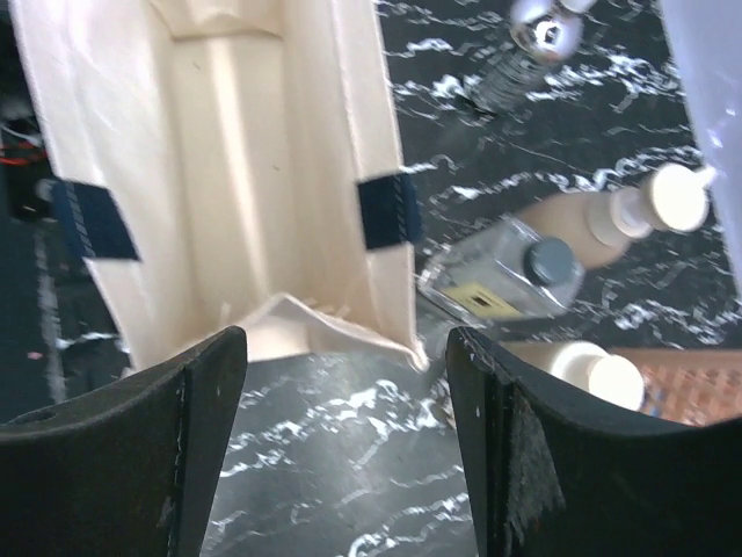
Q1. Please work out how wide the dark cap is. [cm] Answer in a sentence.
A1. Edge to edge, the dark cap spans 3.7 cm.

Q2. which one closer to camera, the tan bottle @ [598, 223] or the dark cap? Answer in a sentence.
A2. Comparing the tan bottle @ [598, 223] and the dark cap, the smaller distance from the camera belongs to the dark cap.

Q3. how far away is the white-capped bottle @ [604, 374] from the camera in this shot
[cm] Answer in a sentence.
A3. Along the camera's viewing axis, the white-capped bottle @ [604, 374] is 34.4 cm out.

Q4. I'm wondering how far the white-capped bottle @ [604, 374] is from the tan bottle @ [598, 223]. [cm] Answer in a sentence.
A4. The segment joining the tan bottle @ [598, 223] and the white-capped bottle @ [604, 374] has a length of 12.0 cm.

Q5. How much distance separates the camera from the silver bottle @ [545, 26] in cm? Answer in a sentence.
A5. The distance between the camera and the silver bottle @ [545, 26] comes out to 40.8 cm.

